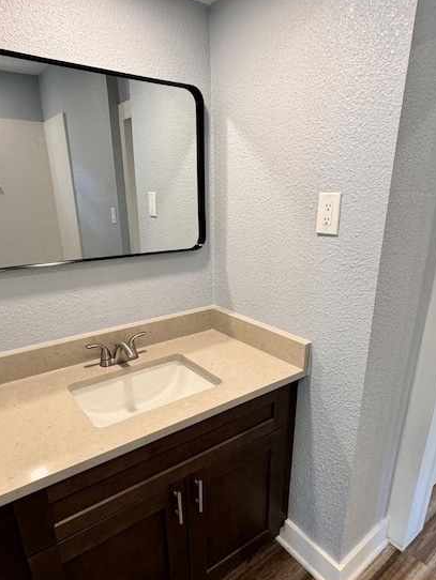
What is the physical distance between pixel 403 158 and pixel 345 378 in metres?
0.66

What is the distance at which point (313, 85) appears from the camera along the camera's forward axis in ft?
3.82

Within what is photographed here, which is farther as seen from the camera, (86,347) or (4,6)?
(86,347)

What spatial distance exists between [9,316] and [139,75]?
36.6 inches

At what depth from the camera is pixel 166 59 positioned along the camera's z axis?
4.67 feet

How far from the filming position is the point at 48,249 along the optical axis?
1280 millimetres

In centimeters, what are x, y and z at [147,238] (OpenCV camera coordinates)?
(-27, -19, 149)

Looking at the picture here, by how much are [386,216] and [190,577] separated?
1315 mm

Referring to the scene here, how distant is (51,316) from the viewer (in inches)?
52.0

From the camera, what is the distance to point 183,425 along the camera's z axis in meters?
1.04

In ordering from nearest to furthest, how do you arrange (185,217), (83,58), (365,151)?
(365,151)
(83,58)
(185,217)

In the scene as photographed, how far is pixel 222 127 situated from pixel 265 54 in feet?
0.96

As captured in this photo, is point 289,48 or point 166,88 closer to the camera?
point 289,48

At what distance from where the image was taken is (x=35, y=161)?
4.06ft

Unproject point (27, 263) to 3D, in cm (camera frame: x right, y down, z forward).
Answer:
(-62, -8, 125)

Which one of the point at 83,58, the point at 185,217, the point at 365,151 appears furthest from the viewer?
the point at 185,217

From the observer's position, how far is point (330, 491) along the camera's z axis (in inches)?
51.8

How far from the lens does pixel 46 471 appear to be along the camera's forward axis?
85 cm

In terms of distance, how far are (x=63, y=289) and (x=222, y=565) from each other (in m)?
1.16

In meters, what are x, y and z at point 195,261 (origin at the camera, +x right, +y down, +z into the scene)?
(-0.10, -0.11, 1.64)

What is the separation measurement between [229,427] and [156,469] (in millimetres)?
268

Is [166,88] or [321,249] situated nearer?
[321,249]

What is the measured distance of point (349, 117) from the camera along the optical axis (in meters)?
1.08
